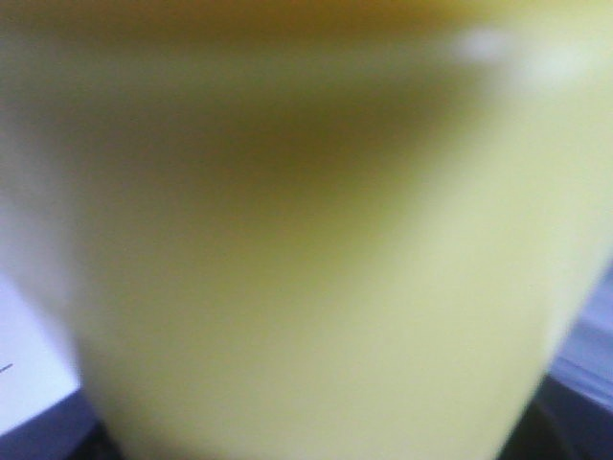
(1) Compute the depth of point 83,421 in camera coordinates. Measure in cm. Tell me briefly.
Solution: Somewhere near 7.3 centimeters.
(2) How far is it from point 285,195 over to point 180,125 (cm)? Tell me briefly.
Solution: Close to 3.9 centimeters.
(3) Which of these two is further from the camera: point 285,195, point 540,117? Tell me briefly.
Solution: Point 540,117, I'd say.
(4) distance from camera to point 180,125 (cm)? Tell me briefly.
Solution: Close to 11.8 centimeters.
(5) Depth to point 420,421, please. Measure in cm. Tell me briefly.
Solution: Point 420,421 sits about 8.6 centimeters away.
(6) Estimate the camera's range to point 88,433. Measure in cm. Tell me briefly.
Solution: Looks like 7.1 centimeters.
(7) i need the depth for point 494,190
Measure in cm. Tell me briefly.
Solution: Around 10.9 centimeters.
